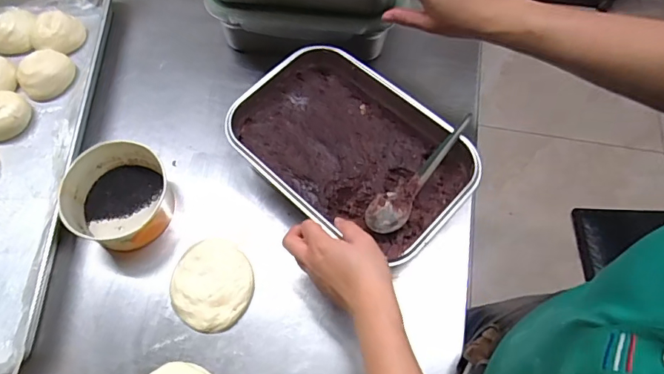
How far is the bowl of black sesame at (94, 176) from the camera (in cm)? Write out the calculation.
Edge pixels: (58, 199), (174, 199)
Physical size ≈ 14.9 cm
Apparent size = 174 - 58 = 116 px
Focal length ≈ 470 px
Depth = focal length * physical size / apparent size = 470 * 14.9 / 116 = 60.4 cm
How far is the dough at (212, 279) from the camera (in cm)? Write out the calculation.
Edge pixels: (212, 237), (212, 334)
Physical size ≈ 11.7 cm
Apparent size = 334 - 237 = 97 px
Depth = focal length * physical size / apparent size = 470 * 11.7 / 97 = 56.7 cm
